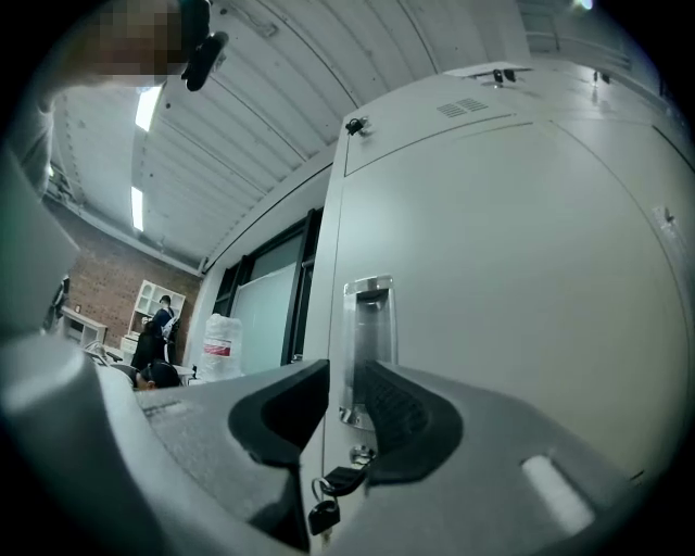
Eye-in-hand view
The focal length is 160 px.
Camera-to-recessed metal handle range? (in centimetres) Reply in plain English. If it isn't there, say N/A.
The camera is 12.2 centimetres from the recessed metal handle.
